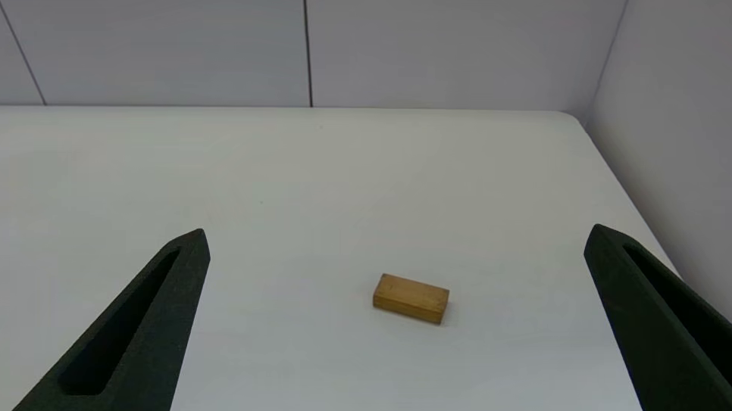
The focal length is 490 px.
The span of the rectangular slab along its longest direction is 0.055 m.
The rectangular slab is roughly 0.029 m across.
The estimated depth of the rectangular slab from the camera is 0.371 m.
